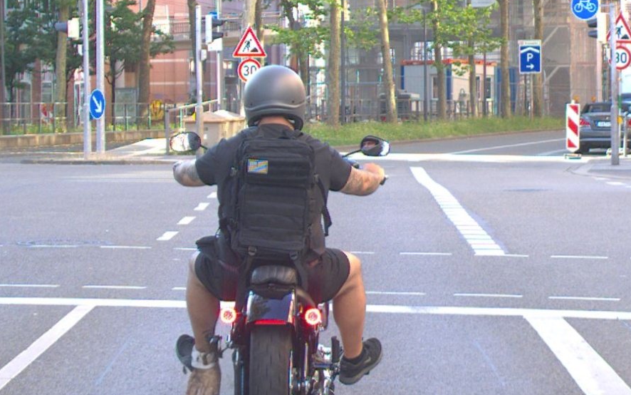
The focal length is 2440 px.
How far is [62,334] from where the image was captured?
49.1ft

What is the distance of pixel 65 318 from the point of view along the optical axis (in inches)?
624

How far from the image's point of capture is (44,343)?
568 inches

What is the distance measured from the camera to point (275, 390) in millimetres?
9094

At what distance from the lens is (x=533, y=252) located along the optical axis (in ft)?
71.1

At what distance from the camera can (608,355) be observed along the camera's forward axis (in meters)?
13.8

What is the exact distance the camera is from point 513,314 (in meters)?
16.1

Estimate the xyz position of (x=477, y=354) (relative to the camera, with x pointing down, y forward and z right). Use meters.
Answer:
(0.89, 14.00, 0.93)

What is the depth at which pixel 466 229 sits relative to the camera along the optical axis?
967 inches

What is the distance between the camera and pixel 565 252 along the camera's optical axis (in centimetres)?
2163
